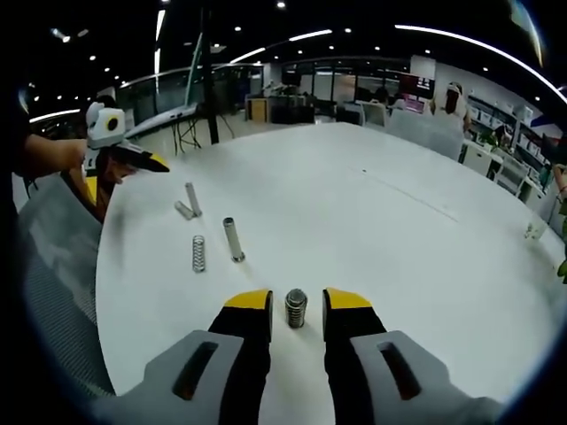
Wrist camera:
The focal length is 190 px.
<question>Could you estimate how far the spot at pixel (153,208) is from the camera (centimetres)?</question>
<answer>29.9 centimetres</answer>
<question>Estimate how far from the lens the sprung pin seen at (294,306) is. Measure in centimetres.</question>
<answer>12.0 centimetres</answer>
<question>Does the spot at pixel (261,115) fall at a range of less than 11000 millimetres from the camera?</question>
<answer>yep</answer>
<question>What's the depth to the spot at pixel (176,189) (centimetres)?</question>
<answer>35.7 centimetres</answer>
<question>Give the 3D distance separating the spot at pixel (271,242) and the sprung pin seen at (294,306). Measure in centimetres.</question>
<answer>12.6 centimetres</answer>
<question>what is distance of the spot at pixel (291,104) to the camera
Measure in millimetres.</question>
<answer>4686 millimetres</answer>
